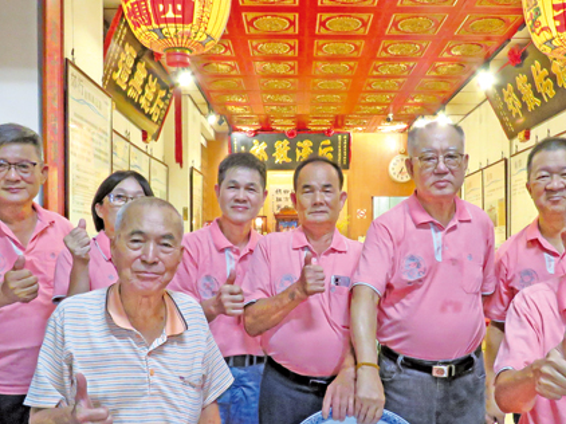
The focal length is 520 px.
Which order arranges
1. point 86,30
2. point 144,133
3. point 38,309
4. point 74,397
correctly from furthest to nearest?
point 144,133, point 86,30, point 38,309, point 74,397

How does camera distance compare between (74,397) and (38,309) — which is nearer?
(74,397)

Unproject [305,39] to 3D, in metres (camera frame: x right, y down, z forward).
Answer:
(0.23, -1.69, 5.36)

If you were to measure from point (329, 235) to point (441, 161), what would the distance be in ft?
1.80

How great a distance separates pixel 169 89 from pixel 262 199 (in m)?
4.25

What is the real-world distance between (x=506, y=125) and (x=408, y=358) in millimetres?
5261

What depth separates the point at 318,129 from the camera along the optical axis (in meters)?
9.03

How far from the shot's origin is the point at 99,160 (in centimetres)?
419

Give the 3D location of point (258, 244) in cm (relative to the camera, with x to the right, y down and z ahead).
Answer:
(-10, 14, 211)

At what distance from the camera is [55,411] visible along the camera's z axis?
114 cm

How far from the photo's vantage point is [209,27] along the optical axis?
9.55 feet

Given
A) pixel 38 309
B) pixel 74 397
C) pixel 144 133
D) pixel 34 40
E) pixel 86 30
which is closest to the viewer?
pixel 74 397

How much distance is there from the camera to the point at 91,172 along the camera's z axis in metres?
4.02

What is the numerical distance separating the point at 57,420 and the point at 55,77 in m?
2.65

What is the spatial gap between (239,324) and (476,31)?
4.27m

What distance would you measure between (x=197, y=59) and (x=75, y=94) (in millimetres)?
2436

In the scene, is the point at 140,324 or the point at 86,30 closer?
the point at 140,324

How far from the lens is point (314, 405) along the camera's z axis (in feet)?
6.13

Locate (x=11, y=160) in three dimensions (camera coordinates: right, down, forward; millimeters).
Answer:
(-943, -172, 1871)

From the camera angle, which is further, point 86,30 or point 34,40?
point 86,30

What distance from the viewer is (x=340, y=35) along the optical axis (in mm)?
5269

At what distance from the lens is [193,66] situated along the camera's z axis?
19.8ft

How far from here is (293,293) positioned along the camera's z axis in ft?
5.50
